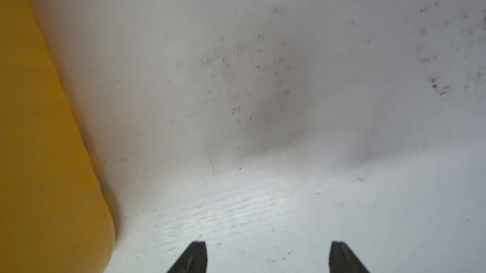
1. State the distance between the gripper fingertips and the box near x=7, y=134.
4.2in
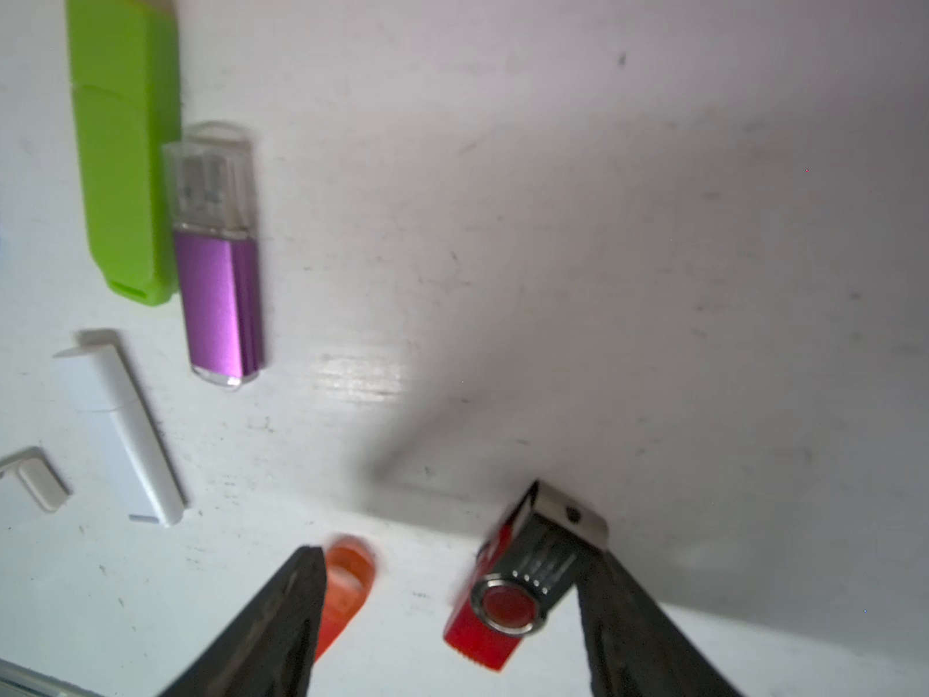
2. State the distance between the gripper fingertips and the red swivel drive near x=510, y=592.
0.7in
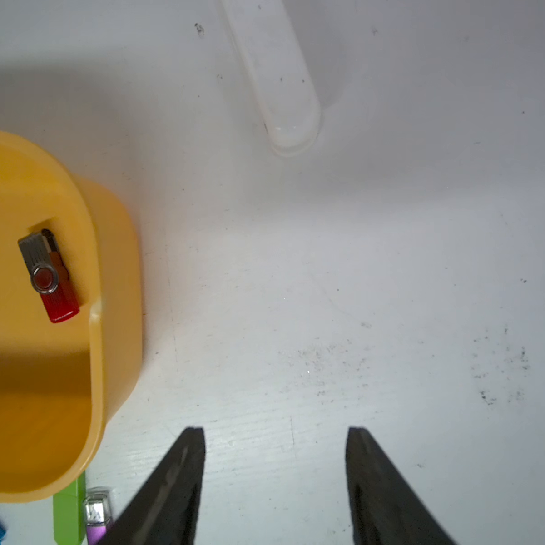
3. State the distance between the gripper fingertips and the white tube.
5.9in
